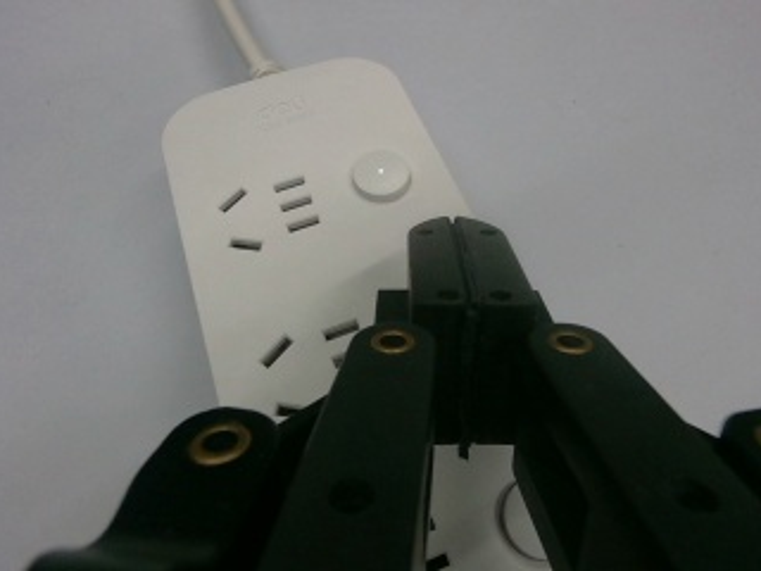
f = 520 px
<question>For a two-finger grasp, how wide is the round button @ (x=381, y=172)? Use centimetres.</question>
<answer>approx. 1.4 cm</answer>
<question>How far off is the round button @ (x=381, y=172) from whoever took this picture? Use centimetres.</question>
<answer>approx. 12.8 cm</answer>
